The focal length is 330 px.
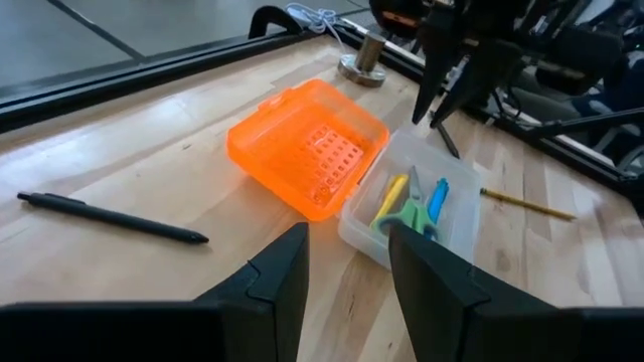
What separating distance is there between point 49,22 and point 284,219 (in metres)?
2.660

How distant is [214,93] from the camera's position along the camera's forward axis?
442 mm

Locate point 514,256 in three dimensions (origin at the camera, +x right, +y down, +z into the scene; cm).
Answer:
(23.4, 9.0, 39.7)

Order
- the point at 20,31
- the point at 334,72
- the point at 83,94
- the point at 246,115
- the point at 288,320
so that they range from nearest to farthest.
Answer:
the point at 288,320
the point at 83,94
the point at 246,115
the point at 334,72
the point at 20,31

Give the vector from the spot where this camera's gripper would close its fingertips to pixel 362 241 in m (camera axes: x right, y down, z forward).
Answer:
(0.026, 0.035, 0.196)

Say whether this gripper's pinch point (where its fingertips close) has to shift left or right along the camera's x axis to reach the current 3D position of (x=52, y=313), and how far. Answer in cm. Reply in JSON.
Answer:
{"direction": "left", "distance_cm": 4.0}

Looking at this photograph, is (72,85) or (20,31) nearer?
(72,85)

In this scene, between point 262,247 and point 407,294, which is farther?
point 262,247

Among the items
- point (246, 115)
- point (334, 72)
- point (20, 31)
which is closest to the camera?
point (246, 115)

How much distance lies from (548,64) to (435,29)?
0.088 meters

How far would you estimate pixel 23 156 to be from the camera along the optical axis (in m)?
0.279

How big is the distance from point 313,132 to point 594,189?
57.1cm

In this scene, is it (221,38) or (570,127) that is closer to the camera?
(570,127)

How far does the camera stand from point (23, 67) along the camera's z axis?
1.694 meters

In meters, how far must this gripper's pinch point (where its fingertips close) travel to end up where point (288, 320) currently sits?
0.041

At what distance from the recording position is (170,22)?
261.0 cm

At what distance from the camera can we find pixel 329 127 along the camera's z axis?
0.459 m

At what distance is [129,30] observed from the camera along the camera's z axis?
90.88 inches

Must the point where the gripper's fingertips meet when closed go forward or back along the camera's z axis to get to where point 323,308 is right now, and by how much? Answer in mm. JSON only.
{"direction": "forward", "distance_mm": 159}

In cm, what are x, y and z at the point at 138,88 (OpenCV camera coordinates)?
(-22.4, -11.4, 38.9)

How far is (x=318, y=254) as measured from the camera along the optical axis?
1.002ft

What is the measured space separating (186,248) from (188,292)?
0.038 meters

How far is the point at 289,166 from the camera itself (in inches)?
14.58

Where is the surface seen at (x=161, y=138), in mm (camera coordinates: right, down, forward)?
(-175, -49, 348)

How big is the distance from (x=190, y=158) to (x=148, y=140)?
4.8 centimetres

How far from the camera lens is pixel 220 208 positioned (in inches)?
12.07

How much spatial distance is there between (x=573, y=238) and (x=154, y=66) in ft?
2.052
